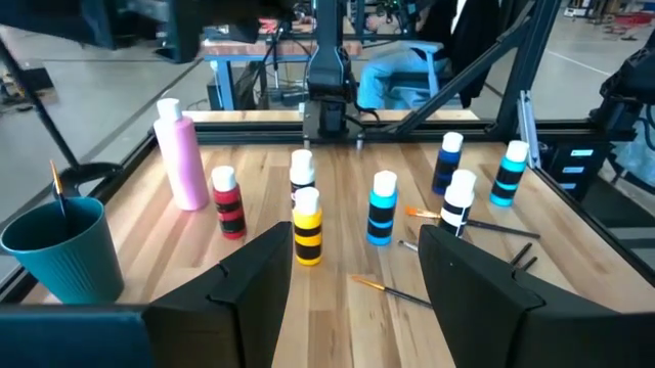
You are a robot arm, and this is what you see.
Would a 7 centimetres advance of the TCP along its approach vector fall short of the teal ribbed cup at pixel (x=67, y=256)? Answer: Yes
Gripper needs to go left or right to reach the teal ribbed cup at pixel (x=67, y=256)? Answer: Left, as far as I can tell.
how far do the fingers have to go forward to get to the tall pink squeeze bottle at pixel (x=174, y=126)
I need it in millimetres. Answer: Something like 333 millimetres.
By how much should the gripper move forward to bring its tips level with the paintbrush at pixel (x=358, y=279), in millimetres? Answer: Looks like 235 millimetres.
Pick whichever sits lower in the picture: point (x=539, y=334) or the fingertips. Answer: Point (x=539, y=334) is lower in the picture.
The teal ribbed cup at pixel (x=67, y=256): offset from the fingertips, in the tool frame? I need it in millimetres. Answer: In the end effector's own frame, reaching the teal ribbed cup at pixel (x=67, y=256) takes a move of 249 millimetres left, 105 millimetres down and 161 millimetres forward.
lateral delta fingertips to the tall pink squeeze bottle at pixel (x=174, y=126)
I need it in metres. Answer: 0.213 metres left to line up with the tall pink squeeze bottle at pixel (x=174, y=126).
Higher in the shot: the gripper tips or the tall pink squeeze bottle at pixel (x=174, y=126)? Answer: The tall pink squeeze bottle at pixel (x=174, y=126) is higher in the shot.
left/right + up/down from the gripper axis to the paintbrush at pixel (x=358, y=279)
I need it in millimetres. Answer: In the gripper's frame, pointing the fingers straight at the paintbrush at pixel (x=358, y=279) calls for a shift of 23 millimetres right and 182 millimetres down.
